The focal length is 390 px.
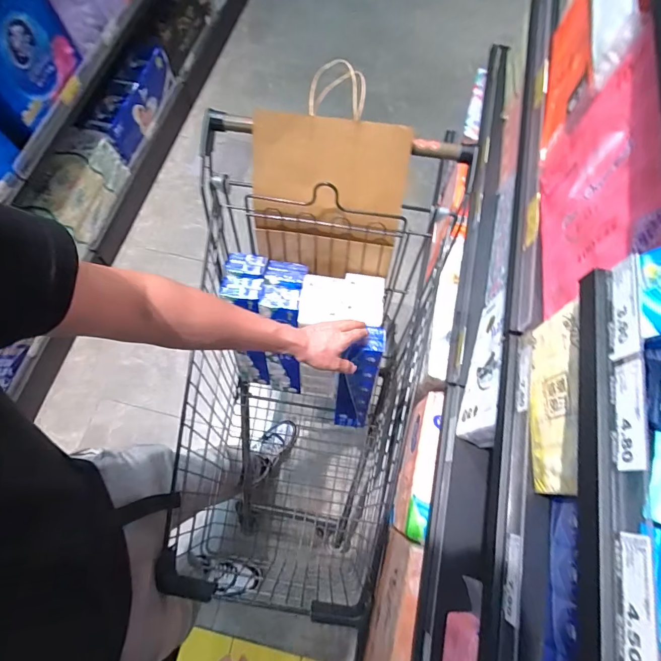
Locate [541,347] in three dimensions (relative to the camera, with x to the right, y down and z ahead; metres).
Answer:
(0.288, 0.023, 0.531)

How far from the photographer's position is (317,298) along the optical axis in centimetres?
72.5

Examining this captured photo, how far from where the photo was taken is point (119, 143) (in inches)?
58.20

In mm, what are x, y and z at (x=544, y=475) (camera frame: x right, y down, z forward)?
(266, 180, 484)

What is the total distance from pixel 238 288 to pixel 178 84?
1571 millimetres

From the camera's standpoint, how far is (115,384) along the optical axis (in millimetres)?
1388

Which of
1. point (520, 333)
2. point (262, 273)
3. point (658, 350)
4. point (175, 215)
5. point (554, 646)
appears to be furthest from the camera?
point (175, 215)

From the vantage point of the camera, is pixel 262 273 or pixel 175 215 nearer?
pixel 262 273

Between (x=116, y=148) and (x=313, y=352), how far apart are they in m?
1.409

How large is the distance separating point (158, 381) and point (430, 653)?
112.7 cm

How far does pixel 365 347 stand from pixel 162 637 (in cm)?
50.7

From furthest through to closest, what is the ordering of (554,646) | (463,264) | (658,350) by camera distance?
(463,264) > (554,646) > (658,350)

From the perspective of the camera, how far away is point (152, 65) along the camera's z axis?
5.095 feet

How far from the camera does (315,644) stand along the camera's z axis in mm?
1105

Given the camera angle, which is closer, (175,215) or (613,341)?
(613,341)

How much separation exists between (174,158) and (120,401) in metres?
1.062

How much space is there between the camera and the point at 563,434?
1.481ft

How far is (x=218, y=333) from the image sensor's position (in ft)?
1.540

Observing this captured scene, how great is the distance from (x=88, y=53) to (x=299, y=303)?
1199mm

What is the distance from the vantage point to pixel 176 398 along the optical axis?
137.1cm

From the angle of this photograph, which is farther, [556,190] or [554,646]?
[556,190]

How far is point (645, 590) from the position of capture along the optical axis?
279mm

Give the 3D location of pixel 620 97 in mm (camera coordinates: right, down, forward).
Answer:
(364, -292, 490)
